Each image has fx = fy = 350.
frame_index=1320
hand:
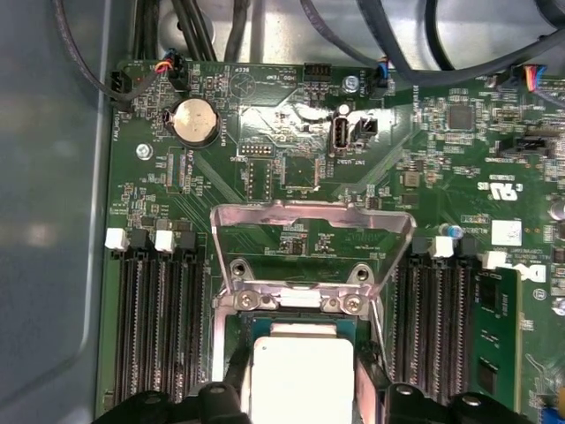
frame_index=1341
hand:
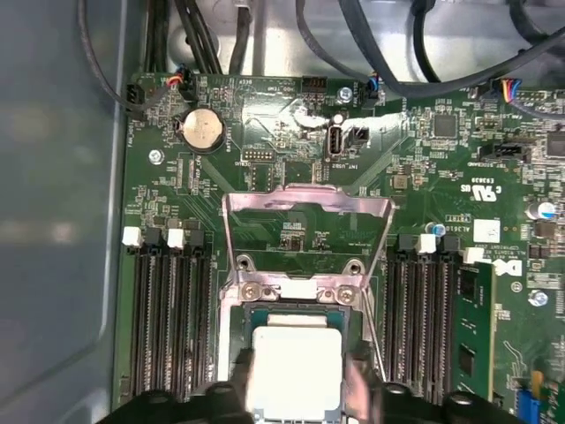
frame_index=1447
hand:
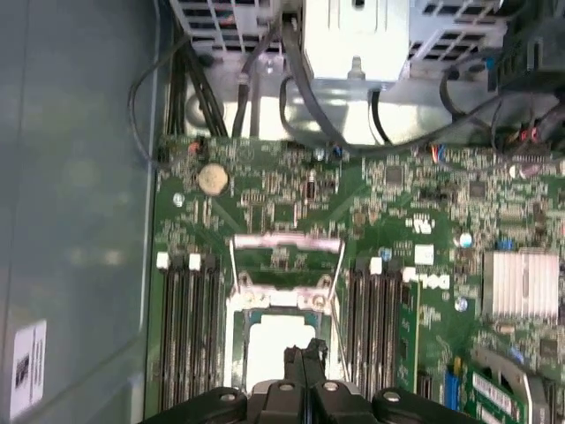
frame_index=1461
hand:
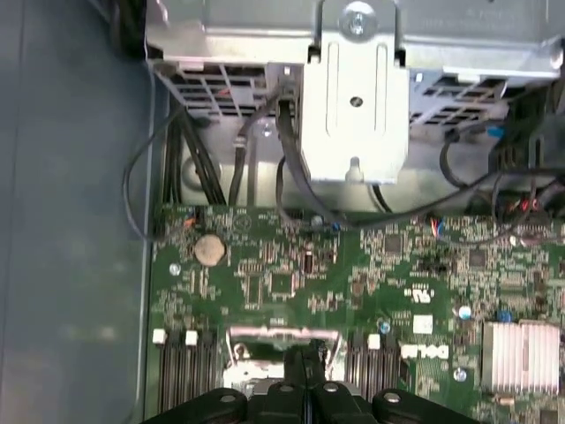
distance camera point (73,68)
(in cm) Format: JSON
{"value_cm": 14.9}

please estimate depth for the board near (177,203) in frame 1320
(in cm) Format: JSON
{"value_cm": 16.3}

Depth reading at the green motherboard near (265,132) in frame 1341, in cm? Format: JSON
{"value_cm": 18.0}

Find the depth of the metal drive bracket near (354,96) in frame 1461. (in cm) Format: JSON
{"value_cm": 15.8}

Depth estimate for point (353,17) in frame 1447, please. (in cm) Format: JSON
{"value_cm": 16.1}

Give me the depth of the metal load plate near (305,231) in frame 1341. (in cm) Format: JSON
{"value_cm": 17.8}

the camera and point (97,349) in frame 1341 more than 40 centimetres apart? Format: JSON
{"value": false}

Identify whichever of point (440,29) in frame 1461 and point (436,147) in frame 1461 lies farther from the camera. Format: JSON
{"value": "point (436,147) in frame 1461"}

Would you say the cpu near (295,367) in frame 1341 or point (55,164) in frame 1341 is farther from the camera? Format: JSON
{"value": "cpu near (295,367) in frame 1341"}

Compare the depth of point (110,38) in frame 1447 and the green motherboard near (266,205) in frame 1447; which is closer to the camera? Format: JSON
{"value": "point (110,38) in frame 1447"}

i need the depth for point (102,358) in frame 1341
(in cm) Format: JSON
{"value_cm": 16.8}

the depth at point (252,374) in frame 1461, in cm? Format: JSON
{"value_cm": 22.5}

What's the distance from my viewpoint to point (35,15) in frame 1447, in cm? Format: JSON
{"value_cm": 12.5}

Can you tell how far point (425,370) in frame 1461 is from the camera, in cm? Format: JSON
{"value_cm": 23.7}

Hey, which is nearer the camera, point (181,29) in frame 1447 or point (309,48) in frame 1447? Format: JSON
{"value": "point (309,48) in frame 1447"}

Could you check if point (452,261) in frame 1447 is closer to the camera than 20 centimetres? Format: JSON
{"value": false}

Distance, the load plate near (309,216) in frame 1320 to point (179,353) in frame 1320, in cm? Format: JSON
{"value_cm": 8.6}

